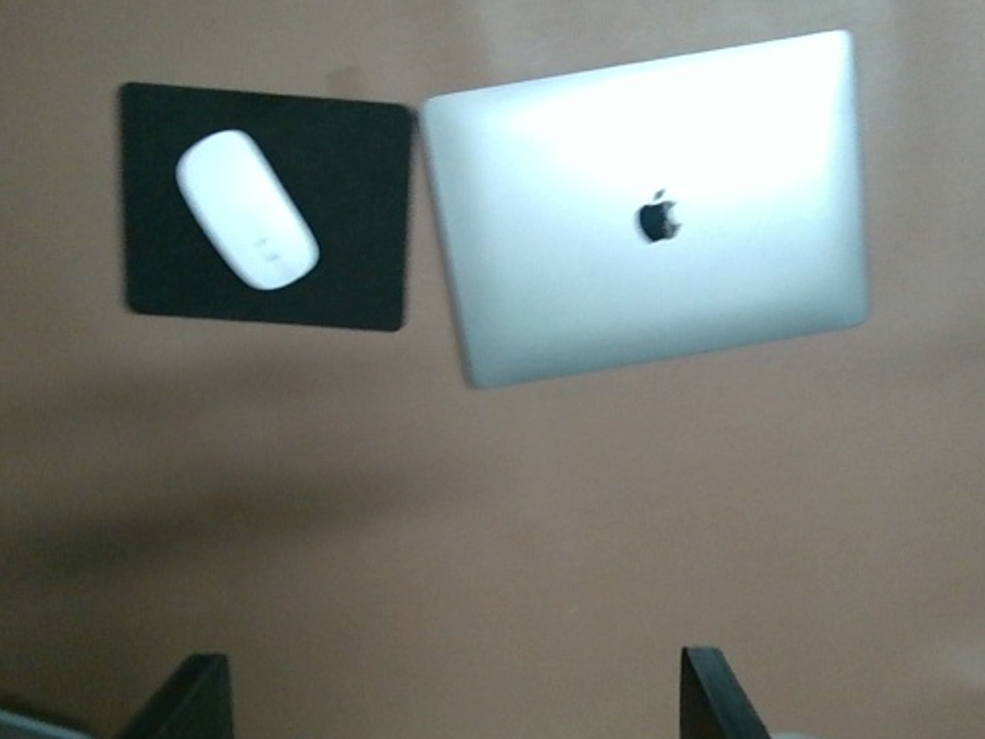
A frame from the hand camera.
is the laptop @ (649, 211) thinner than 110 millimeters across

nope

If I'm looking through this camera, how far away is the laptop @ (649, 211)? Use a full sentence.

In camera coordinates, the laptop @ (649, 211) has a depth of 55.0 centimeters.

